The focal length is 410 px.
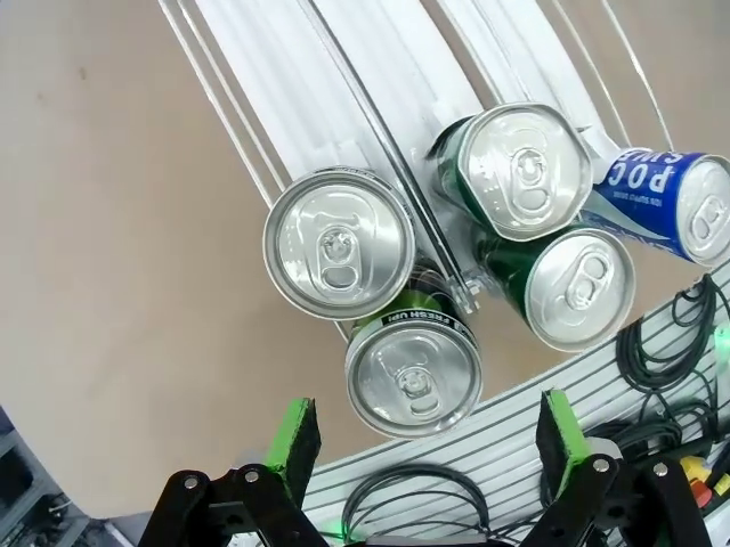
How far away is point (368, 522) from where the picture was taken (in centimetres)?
54.0

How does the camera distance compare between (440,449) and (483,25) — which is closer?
(483,25)

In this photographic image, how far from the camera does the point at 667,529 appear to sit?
63 millimetres

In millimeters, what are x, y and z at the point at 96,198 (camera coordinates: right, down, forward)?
(-222, -66, 290)

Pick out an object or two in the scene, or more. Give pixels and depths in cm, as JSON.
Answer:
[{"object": "black can", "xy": [413, 368], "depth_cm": 15.3}]

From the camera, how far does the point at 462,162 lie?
138 mm

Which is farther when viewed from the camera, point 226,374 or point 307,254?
point 226,374

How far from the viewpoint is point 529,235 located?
0.14 meters

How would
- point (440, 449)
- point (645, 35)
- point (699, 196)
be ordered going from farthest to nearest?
point (440, 449) > point (645, 35) > point (699, 196)

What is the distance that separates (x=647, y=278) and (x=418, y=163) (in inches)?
8.39

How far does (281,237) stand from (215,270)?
176mm

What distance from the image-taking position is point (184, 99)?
10.52 inches

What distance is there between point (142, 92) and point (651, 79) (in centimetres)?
40.2

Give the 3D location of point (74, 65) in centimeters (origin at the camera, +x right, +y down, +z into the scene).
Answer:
(-25.0, -18.4, 26.0)

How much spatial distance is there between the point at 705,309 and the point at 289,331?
533 millimetres

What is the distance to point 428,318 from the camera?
5.93 inches

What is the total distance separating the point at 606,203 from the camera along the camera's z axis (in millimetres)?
201

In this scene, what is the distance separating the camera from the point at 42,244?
11.93 inches
